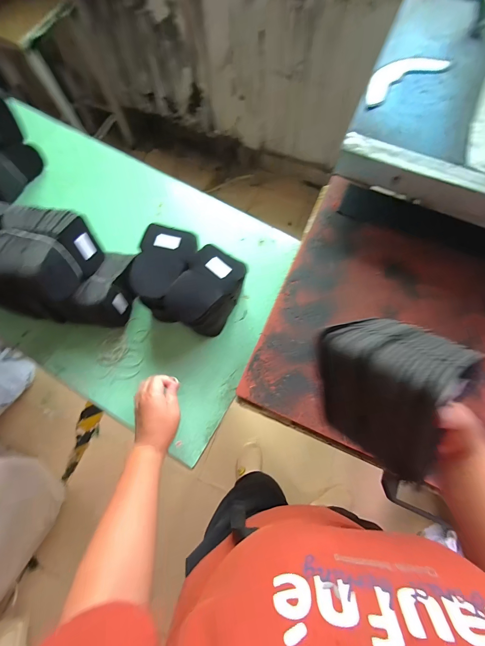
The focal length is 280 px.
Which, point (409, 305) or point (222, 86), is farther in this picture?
point (222, 86)

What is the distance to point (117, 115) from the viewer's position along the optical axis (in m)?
1.461

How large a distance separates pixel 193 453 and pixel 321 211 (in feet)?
1.776

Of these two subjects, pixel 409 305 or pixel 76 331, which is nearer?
pixel 409 305

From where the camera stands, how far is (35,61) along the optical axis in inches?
40.63

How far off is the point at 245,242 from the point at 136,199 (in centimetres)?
28.8

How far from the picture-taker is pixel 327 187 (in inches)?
23.93

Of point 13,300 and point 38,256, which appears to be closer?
point 38,256

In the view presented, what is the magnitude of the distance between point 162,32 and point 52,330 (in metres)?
1.323

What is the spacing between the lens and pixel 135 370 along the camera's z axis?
56.8 centimetres

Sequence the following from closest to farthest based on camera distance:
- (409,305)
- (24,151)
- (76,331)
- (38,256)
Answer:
(38,256)
(409,305)
(76,331)
(24,151)

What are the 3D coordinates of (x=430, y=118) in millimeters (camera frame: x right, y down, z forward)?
(324, -352, 484)

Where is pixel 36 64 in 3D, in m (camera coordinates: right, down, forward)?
(-0.764, -0.957, 1.039)

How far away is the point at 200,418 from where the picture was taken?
0.546 m

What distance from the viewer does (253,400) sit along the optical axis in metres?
0.473

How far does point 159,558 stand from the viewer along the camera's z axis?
99.5cm

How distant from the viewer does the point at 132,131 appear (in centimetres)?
152.0

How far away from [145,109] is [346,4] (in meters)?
1.033

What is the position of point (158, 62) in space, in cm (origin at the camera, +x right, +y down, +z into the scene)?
(-39.1, -120.9, 130.0)

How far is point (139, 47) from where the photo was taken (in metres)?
1.257

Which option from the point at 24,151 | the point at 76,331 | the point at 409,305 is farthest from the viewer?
the point at 24,151

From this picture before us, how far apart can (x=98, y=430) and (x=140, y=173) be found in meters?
1.085

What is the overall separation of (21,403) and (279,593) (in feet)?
4.670
